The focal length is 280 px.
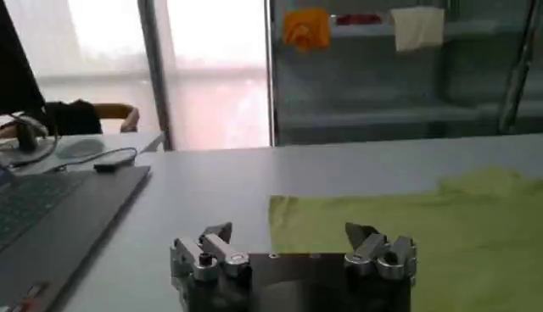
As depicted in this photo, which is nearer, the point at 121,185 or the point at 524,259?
the point at 524,259

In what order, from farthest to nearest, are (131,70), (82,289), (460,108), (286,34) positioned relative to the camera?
1. (131,70)
2. (460,108)
3. (286,34)
4. (82,289)

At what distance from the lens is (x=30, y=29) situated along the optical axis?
1621 mm

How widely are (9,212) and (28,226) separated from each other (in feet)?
0.236

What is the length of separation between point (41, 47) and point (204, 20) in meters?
1.001

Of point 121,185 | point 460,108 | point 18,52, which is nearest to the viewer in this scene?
point 121,185

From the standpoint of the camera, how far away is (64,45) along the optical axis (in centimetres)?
165.5

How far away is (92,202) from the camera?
0.428 m

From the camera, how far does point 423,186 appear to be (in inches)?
18.36

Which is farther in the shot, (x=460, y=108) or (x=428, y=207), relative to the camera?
(x=460, y=108)

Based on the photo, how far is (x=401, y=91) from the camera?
1.553m

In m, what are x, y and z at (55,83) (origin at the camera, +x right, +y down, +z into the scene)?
(-1.353, -0.474, 1.732)

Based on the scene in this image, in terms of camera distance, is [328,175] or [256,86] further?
[256,86]

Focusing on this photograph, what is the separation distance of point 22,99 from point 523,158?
48.97 inches

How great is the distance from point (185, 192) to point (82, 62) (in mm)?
1704

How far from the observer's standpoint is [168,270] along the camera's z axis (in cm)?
30.9

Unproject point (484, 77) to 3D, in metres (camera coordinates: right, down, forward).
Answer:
(0.940, -0.362, 1.227)

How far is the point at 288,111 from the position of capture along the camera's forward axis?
1.345m

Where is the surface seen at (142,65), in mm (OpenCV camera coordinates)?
(-791, -574, 1702)

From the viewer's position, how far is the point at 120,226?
39.1 centimetres

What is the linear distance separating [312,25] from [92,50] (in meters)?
1.379

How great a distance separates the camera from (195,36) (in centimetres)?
163.2

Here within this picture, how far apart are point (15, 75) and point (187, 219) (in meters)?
0.758
